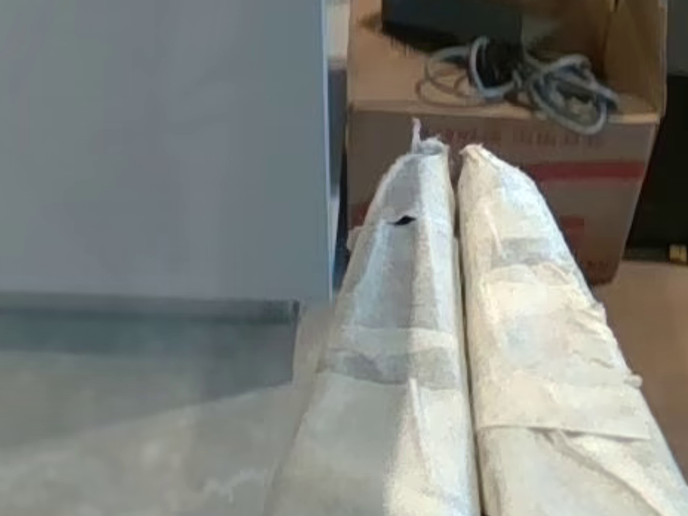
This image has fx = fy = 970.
Question: need distance pixel column 203, row 101 to pixel column 146, row 405
I need it in m. Digits only.
Answer: 0.355

Question: Estimate the distance between the camera and pixel column 654, row 174. I need it in m. Digits only.
Answer: 1.030

Question: Distance of pixel column 550, row 83 from the lens? I need it in m. Digits only.
Answer: 0.930

